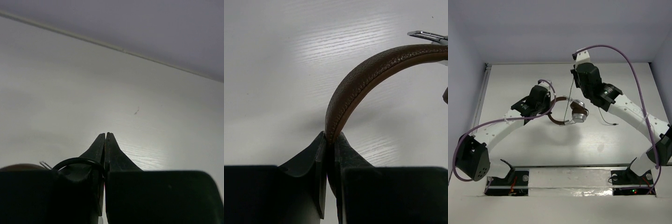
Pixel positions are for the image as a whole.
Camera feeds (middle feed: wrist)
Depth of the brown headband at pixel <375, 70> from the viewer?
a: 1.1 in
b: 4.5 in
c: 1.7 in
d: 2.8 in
b

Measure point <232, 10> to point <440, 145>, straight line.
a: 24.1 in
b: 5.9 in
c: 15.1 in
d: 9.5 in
c

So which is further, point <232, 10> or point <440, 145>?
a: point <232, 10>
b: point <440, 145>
b

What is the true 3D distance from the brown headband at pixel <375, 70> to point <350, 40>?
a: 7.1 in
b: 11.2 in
a

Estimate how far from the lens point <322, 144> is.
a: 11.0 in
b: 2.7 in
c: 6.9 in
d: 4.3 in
d

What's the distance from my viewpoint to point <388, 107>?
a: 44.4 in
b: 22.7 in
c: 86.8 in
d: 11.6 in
d

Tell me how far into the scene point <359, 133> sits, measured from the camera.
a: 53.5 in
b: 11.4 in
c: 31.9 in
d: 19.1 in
b

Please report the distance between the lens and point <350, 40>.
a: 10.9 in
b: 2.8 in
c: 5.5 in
a

